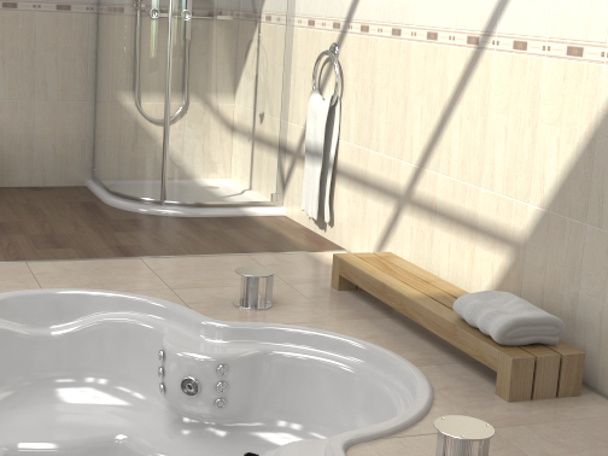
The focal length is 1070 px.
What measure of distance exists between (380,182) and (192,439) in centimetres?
155

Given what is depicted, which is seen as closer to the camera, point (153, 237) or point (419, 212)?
point (419, 212)

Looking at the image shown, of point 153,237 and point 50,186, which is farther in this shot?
point 50,186

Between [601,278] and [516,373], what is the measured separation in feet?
1.38

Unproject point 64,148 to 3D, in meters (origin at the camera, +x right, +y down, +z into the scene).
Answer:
(-1.39, -0.46, 6.13)

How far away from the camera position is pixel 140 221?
5397mm

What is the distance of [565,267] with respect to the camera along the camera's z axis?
3577 millimetres

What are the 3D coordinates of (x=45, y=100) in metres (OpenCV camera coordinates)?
(-1.48, -0.73, 6.03)

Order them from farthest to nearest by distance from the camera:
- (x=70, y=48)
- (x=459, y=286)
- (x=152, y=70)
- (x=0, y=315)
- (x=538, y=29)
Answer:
(x=70, y=48) → (x=152, y=70) → (x=459, y=286) → (x=0, y=315) → (x=538, y=29)

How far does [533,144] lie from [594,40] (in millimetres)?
447

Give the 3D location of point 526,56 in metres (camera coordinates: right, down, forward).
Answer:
(0.76, -0.59, 3.73)

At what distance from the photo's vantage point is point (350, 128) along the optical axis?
5.01m

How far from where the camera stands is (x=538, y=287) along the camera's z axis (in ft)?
12.2

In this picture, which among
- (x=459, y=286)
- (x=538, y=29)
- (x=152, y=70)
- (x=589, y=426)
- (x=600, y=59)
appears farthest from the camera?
(x=152, y=70)

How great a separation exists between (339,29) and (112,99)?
4.52 feet

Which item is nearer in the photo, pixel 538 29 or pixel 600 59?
pixel 600 59

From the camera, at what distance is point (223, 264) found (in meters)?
4.66

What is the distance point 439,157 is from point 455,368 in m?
1.04

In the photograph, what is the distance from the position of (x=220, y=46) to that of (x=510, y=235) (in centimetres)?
220

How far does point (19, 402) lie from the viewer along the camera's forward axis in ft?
12.9

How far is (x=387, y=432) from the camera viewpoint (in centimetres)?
297

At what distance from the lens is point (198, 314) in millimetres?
3858

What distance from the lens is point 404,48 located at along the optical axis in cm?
451
